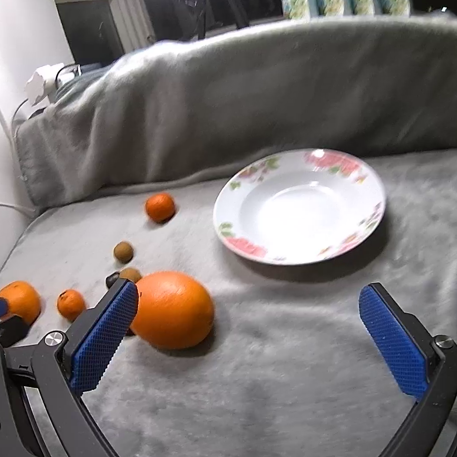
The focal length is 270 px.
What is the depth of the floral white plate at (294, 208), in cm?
27.3
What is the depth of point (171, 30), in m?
0.943
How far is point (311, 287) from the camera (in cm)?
21.6
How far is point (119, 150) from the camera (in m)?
0.383
